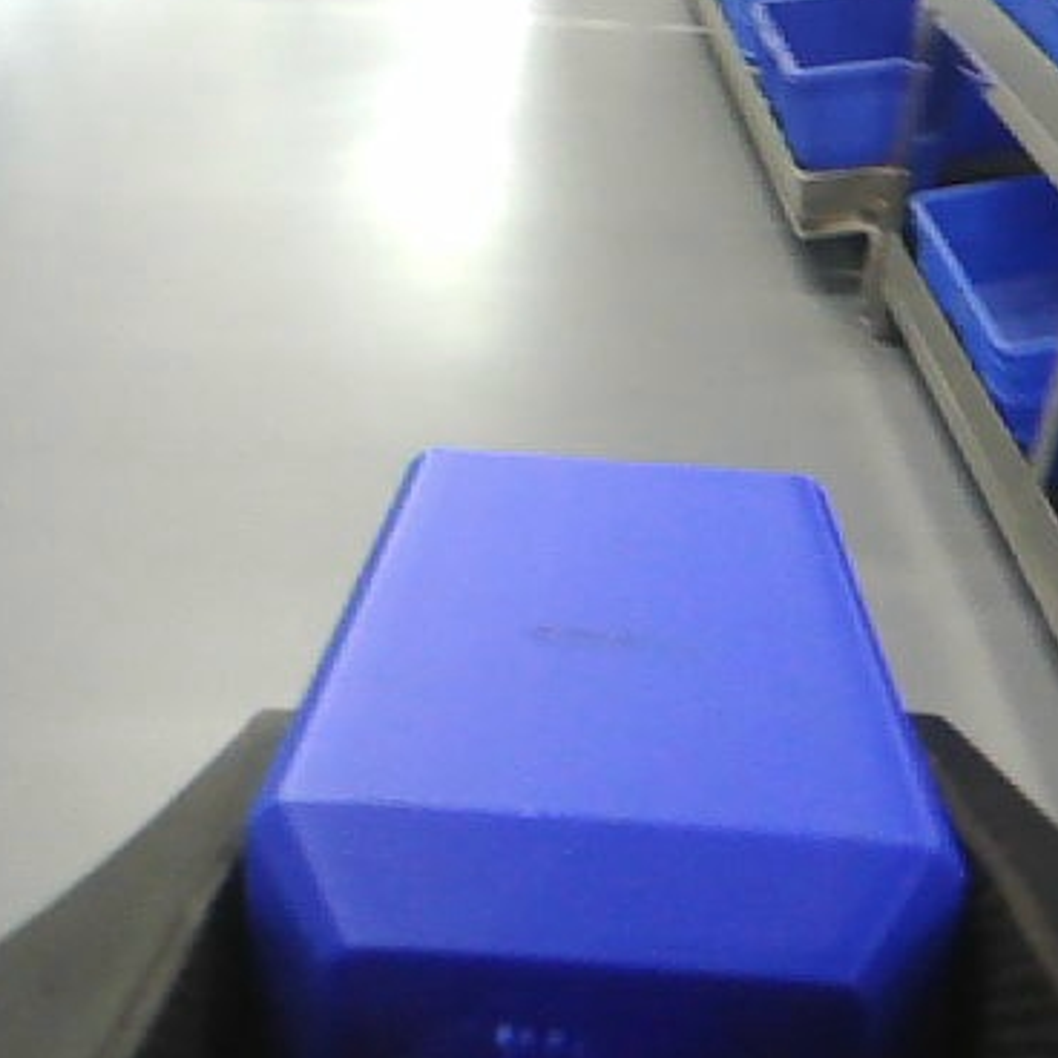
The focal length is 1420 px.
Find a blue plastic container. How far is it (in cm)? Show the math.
Location: (602, 838)
Opposite edges: (251, 820), (950, 829)
Size in the image = √((950 - 251)² + (829 - 820)²) = 699 px
Real size ≈ 4.5 cm
Depth = focal length · real size / size in the image = 1420 · 4.5 / 699 = 9.1 cm
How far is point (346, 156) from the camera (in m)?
2.692
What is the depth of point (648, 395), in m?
2.066
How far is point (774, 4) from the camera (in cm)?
242.8
